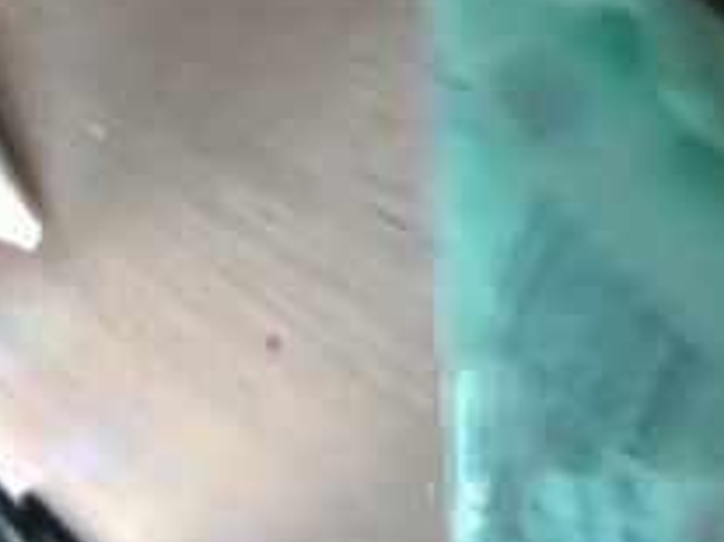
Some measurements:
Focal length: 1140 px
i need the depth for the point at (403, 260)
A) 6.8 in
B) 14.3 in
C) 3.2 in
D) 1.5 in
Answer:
A) 6.8 in
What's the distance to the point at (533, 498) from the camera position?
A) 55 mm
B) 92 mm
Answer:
B) 92 mm
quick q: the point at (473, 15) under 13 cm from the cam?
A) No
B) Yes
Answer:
B) Yes
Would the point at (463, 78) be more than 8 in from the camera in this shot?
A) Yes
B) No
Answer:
B) No
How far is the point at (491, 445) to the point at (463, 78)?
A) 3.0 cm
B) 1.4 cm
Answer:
A) 3.0 cm
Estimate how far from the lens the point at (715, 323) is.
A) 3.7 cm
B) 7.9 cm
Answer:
B) 7.9 cm
